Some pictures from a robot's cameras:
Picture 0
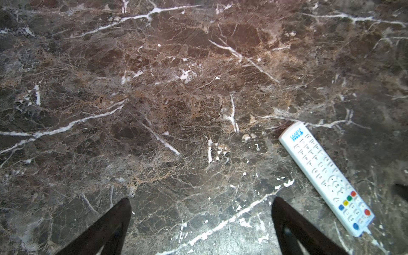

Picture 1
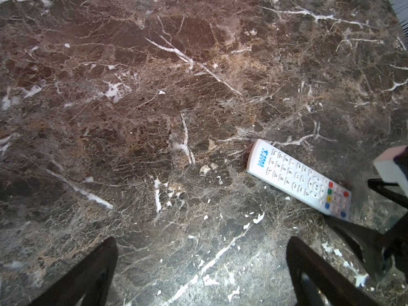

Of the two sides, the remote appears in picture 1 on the right.
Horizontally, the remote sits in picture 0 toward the right.
